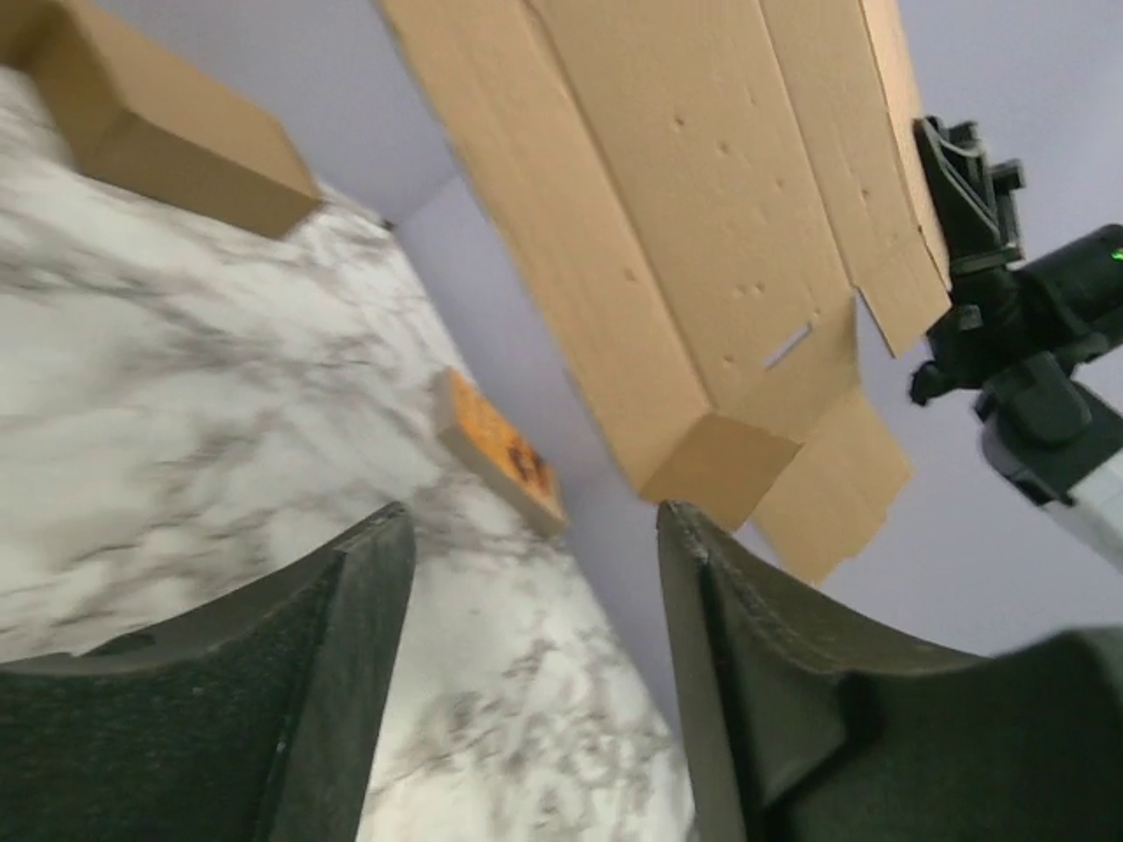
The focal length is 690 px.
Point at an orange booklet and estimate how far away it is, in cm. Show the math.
Pixel: (474, 430)
Opposite edges: (435, 390), (564, 524)
Apparent size = √((564 - 435)² + (524 - 390)²) = 186 px
True size ≈ 18.7 cm
Depth = focal length × true size / apparent size = 690 × 18.7 / 186 = 69.4 cm
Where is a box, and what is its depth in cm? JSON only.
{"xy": [150, 127], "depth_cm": 39.5}
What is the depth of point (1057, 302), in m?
0.418
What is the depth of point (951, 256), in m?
0.371
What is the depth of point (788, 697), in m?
0.068
